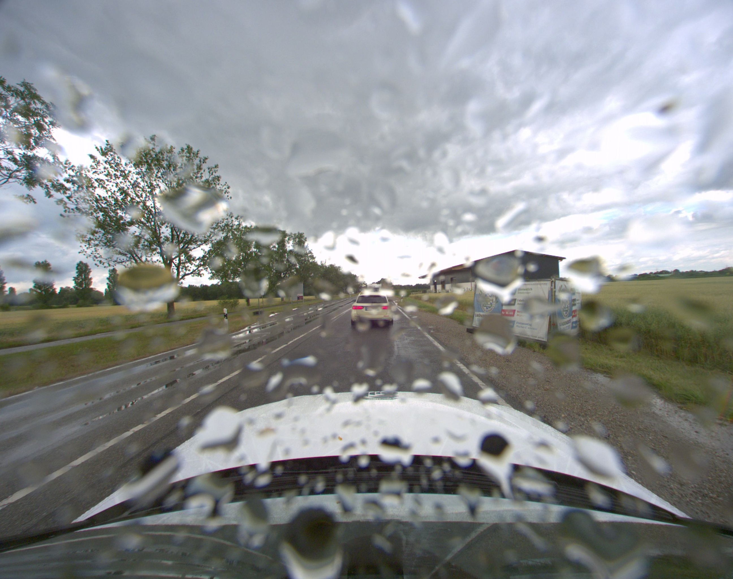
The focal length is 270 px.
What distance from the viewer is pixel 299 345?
25.6 feet

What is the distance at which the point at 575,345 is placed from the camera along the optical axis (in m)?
7.56

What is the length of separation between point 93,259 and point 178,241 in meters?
5.73

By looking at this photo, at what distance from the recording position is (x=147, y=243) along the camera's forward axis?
18.2 m

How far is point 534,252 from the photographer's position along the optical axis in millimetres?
68145

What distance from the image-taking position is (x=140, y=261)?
20878mm

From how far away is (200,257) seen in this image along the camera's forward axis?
2184 centimetres

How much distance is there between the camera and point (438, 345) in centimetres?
756

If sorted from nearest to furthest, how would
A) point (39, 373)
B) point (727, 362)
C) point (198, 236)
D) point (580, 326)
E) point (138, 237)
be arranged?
point (727, 362) < point (39, 373) < point (580, 326) < point (138, 237) < point (198, 236)

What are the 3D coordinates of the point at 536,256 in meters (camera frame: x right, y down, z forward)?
(41.44, -7.76, 68.73)

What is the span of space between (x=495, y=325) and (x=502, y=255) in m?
66.7

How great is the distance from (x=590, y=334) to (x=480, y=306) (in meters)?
3.39

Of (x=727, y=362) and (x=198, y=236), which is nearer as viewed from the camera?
(x=727, y=362)

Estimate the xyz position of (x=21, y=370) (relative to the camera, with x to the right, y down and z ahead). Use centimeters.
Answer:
(-857, 200, 672)

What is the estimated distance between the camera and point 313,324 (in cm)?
1303

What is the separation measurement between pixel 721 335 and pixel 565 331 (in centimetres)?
282

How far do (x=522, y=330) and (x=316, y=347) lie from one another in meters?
6.18

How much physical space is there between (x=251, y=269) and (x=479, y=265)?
54.9m

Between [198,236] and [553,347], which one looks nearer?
[553,347]

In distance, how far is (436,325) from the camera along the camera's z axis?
40.3ft

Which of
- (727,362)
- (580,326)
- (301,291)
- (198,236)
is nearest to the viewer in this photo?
(727,362)

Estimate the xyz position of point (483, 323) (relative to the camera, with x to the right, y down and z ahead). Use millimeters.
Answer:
(4127, 1285, 10152)

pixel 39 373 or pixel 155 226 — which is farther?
pixel 155 226
